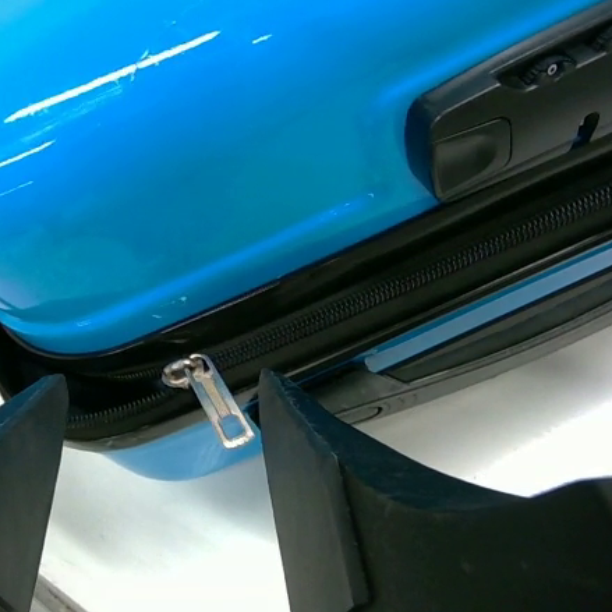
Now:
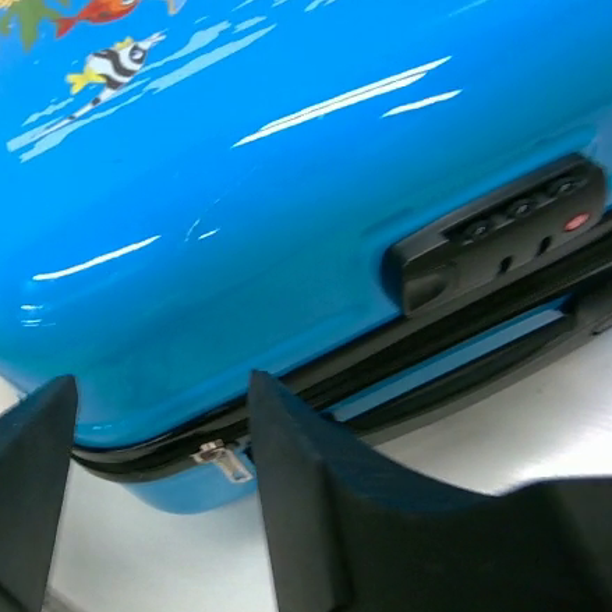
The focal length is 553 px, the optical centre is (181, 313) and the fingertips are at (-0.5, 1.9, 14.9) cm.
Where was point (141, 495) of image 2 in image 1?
[124, 461]
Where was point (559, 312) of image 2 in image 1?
out of view
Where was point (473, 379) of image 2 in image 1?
[550, 322]
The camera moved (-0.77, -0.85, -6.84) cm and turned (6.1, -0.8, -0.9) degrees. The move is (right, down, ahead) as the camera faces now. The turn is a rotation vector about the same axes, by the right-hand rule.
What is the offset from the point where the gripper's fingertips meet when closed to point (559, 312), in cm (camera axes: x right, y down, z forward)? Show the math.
In image 1: out of view, so can't triangulate
Depth by eye ≈ 26.4 cm
Right of the camera ≈ 18.3 cm
Down from the camera ≈ 0.0 cm
Offset = (right, down, depth) − fingertips = (18.3, 0.0, 26.4) − (-0.5, 1.9, 14.9) = (18.8, -1.9, 11.5) cm
Between the fingers? no
